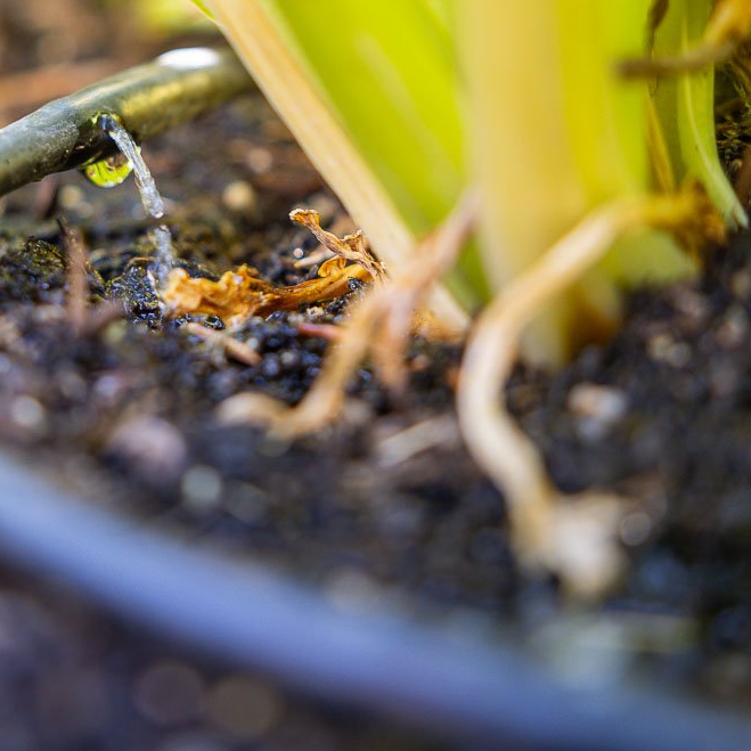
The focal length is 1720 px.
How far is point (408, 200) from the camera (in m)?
0.167
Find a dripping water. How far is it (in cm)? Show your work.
Pixel: (147, 197)
Endpoints: (111, 115), (162, 291)
Apparent size = √((162 − 111)² + (291 − 115)²) = 183 px
Actual size ≈ 2.0 cm
Depth = focal length × actual size / apparent size = 1720 × 2.0 / 183 = 18.8 cm
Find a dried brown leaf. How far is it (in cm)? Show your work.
Pixel: (255, 292)
Endpoints: (164, 301), (368, 276)
Apparent size = √((368 − 164)² + (301 − 276)²) = 206 px
Actual size ≈ 2.1 cm
Depth = focal length × actual size / apparent size = 1720 × 2.1 / 206 = 17.5 cm
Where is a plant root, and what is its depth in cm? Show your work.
Pixel: (501, 440)
Endpoints: (530, 568), (588, 213)
Apparent size = √((588 − 530)² + (568 − 213)²) = 360 px
Actual size ≈ 2.9 cm
Depth = focal length × actual size / apparent size = 1720 × 2.9 / 360 = 13.9 cm
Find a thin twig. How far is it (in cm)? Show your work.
Pixel: (76, 276)
Endpoints: (71, 225), (80, 331)
Apparent size = √((80 − 71)² + (331 − 225)²) = 106 px
Actual size ≈ 1.1 cm
Depth = focal length × actual size / apparent size = 1720 × 1.1 / 106 = 17.8 cm
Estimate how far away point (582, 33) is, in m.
0.148
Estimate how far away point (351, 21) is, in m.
0.161
